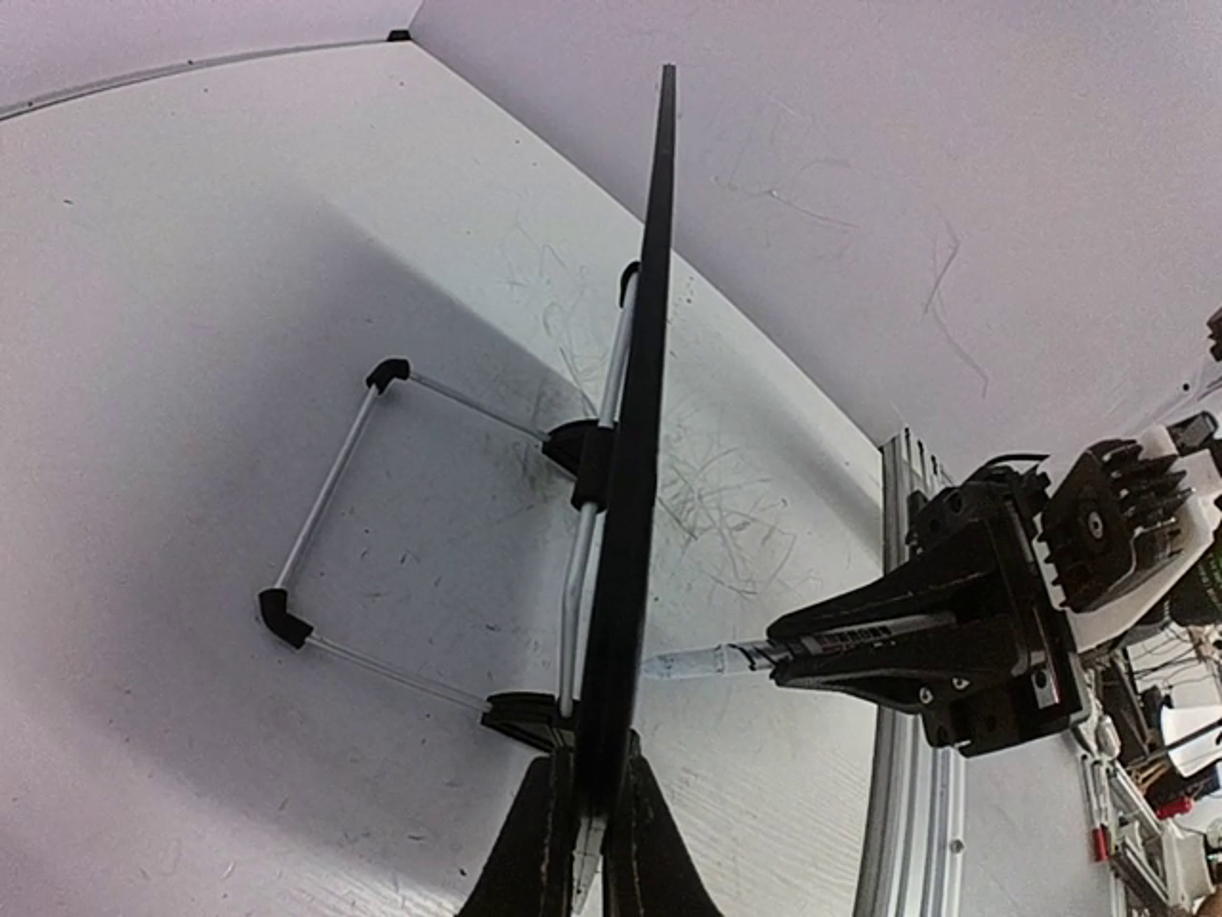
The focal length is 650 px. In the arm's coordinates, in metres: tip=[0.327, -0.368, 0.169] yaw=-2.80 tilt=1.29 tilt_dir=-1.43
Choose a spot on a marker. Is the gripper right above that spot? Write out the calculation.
Marker: at (764, 660)
Where the gripper would land: (344, 854)
Error right in the image ~ 0.090 m
Error up in the image ~ 0.060 m
Image right, in the arm's axes = (cos(yaw), sin(yaw)) = (cos(-2.80), sin(-2.80)) = (-0.942, -0.335)
Image up, in the arm's axes = (-sin(yaw), cos(yaw)) = (0.335, -0.942)
Move = error right * image right + error up * image up = 0.090 * (-0.942, -0.335) + 0.060 * (0.335, -0.942) = (-0.065, -0.087) m
New position = tip + move = (0.327, -0.368) + (-0.065, -0.087) = (0.262, -0.455) m
Length of the move = sqrt((-0.065)**2 + (-0.087)**2) = 0.109 m
Lined up (within 0.02 m)? 0.109 >= 0.02, so no
